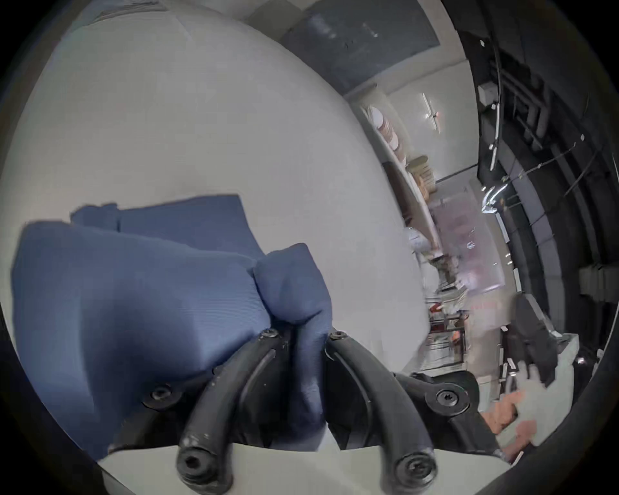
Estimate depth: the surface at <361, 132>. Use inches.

32.4

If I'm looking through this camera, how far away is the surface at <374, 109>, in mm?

2111

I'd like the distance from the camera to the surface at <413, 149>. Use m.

3.264

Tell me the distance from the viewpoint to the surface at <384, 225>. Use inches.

19.3

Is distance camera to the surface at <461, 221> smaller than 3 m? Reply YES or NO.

NO

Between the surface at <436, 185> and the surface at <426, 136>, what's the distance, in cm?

229.0

